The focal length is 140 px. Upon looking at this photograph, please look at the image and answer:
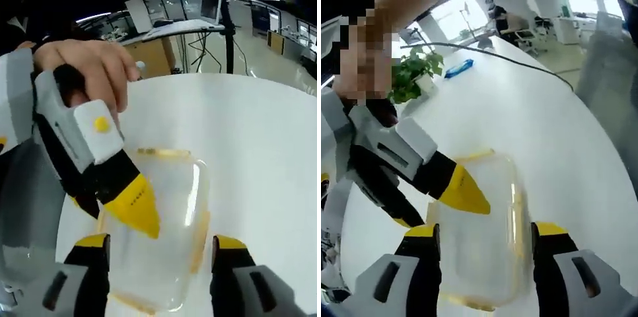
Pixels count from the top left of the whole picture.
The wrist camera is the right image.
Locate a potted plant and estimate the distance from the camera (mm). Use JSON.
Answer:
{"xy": [417, 66], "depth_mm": 513}

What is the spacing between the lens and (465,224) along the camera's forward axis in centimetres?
21.1

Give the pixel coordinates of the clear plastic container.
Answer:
[484, 257]

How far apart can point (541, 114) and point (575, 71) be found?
2155 millimetres

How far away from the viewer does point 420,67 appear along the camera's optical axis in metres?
0.524

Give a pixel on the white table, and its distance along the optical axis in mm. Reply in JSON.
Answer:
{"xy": [546, 125], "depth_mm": 245}

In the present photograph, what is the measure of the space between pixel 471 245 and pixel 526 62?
1.973 feet

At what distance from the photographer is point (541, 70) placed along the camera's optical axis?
0.360 meters

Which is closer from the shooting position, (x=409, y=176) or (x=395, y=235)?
(x=409, y=176)

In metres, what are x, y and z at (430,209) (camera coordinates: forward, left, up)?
(0.256, 0.099, -0.102)

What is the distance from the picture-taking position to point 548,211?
16.8cm

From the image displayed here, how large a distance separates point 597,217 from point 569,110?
0.215 meters

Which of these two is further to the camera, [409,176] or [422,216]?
[422,216]

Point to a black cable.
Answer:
(526,65)

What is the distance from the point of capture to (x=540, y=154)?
0.724ft

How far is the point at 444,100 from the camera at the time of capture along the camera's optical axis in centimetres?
50.9

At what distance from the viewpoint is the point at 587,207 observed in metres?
0.142

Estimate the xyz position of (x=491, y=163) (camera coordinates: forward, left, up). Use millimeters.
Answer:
(254, -22, -9)

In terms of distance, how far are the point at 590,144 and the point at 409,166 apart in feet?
0.845

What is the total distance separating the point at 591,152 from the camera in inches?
6.98

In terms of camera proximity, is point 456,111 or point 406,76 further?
point 406,76
